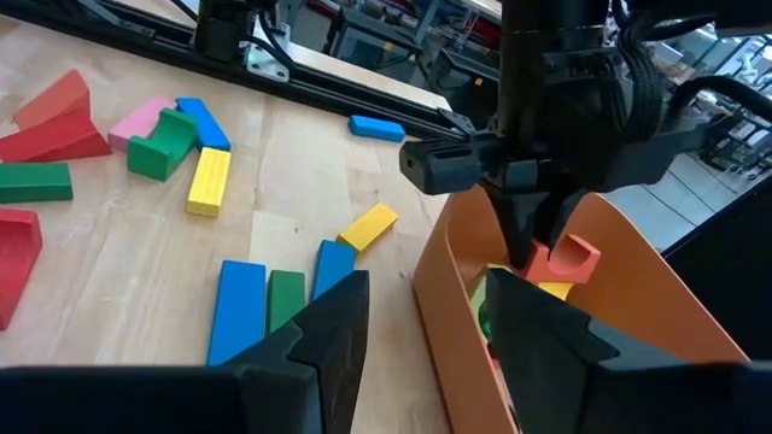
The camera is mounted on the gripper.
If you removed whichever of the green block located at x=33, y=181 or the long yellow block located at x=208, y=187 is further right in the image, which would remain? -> the green block
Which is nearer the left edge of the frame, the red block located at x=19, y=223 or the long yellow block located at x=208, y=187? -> the red block
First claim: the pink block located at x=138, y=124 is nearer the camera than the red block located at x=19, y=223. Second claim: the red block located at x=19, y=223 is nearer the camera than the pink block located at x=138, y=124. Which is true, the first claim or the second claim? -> the second claim
